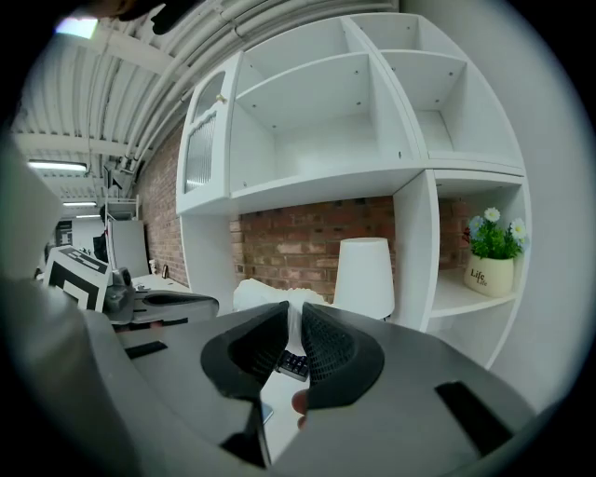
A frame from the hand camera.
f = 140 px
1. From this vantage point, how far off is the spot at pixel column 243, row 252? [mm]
About 719 millimetres.
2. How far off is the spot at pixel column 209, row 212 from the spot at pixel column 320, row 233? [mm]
About 443 millimetres.
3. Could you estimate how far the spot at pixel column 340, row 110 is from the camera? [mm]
About 382 millimetres.
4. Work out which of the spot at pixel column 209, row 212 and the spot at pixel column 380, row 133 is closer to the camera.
The spot at pixel column 380, row 133.
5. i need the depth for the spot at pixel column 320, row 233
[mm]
About 552 millimetres.
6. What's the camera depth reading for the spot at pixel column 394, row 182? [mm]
About 254 millimetres.
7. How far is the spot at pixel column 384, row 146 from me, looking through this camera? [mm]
About 320 millimetres.
